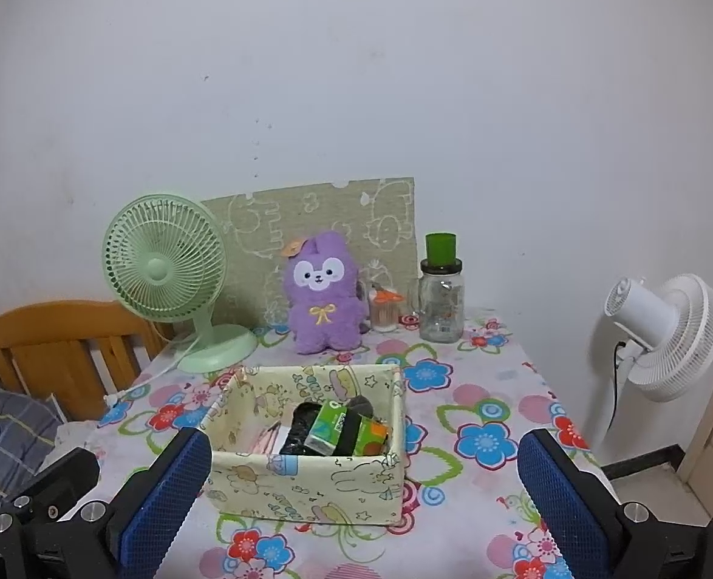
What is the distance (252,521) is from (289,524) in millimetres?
41

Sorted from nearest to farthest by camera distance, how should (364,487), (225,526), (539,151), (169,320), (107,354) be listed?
(364,487)
(225,526)
(169,320)
(539,151)
(107,354)

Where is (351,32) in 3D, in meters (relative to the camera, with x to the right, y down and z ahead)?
(-0.011, -0.503, 0.603)

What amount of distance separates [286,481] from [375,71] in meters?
0.69

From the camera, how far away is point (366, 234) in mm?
738

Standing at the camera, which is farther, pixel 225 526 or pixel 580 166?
pixel 580 166

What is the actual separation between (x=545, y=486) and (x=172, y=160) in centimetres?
81.4

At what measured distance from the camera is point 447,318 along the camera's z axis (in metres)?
0.64

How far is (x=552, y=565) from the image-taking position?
0.755 ft

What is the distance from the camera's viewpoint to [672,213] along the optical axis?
681mm

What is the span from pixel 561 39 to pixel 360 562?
0.95m

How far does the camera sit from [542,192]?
69.5cm

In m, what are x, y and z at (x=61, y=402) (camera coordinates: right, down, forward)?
(-0.919, 0.320, 0.852)

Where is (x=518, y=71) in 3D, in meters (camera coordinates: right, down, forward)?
(0.322, -0.452, 0.614)

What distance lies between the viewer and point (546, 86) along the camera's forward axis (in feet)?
2.03

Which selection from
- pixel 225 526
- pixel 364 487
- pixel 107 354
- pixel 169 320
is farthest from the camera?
pixel 107 354

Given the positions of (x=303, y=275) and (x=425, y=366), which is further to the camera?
(x=303, y=275)

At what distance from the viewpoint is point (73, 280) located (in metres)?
0.77

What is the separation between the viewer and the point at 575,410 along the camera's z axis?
86.9 centimetres

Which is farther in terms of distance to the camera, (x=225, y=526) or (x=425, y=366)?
(x=425, y=366)

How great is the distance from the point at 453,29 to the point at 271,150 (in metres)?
0.44

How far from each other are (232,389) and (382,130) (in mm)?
533

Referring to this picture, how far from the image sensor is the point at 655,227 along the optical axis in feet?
2.29
